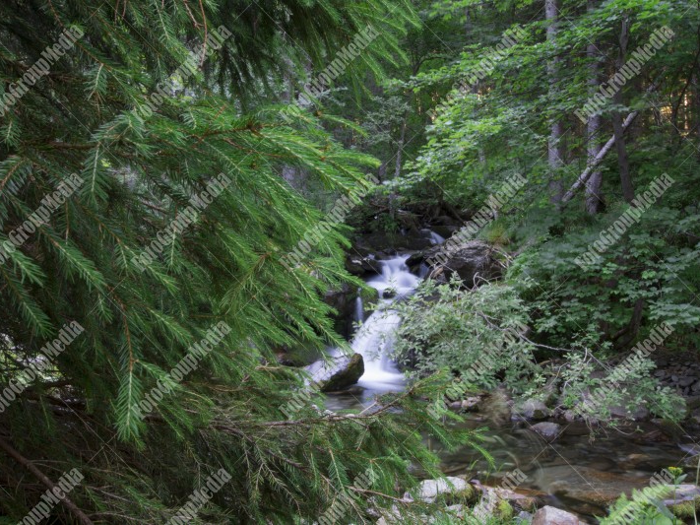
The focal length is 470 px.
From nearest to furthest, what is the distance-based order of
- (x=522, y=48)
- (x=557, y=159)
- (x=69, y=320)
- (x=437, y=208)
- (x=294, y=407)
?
(x=69, y=320), (x=294, y=407), (x=522, y=48), (x=557, y=159), (x=437, y=208)

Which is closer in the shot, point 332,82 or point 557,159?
point 332,82

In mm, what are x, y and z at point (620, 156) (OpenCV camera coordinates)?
(4487, -1762, 7800)

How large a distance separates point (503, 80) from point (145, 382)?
29.1ft

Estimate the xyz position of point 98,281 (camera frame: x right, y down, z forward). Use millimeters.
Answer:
(-629, 47, 1180)

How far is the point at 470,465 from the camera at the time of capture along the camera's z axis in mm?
6221

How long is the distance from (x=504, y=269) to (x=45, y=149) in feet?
32.3

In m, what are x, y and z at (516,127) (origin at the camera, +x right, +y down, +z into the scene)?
(2.71, -2.20, 7.68)

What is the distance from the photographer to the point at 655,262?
726 centimetres

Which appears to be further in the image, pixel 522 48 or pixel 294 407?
pixel 522 48

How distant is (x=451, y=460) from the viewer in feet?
21.0

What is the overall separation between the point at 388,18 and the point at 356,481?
2.33 meters

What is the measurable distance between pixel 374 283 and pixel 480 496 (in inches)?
340

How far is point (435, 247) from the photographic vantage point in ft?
45.9

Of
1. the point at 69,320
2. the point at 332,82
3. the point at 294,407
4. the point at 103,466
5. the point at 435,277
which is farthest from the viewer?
the point at 435,277

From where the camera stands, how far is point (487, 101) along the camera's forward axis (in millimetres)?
8450

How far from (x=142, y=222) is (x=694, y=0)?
7089 mm

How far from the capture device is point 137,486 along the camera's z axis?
5.63 feet

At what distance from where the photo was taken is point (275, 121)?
4.91 ft

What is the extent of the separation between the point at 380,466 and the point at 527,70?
7.87 metres

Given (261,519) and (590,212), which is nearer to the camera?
(261,519)

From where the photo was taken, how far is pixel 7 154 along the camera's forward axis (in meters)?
1.54

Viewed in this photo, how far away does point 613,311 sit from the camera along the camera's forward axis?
8229 mm
